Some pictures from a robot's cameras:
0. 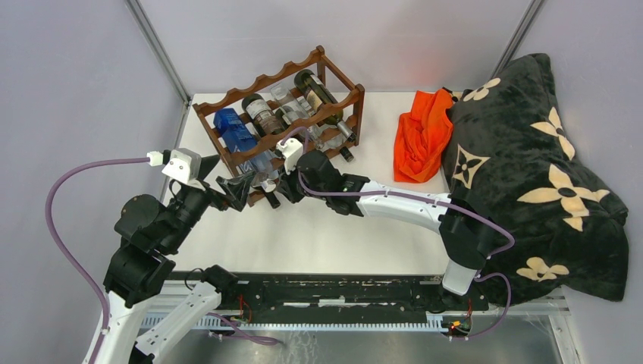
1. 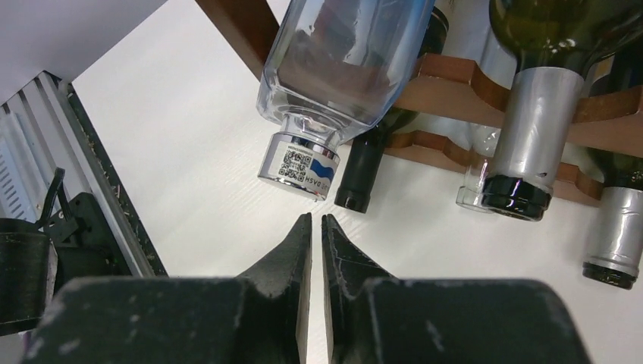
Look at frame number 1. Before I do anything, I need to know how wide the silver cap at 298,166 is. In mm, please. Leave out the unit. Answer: 22
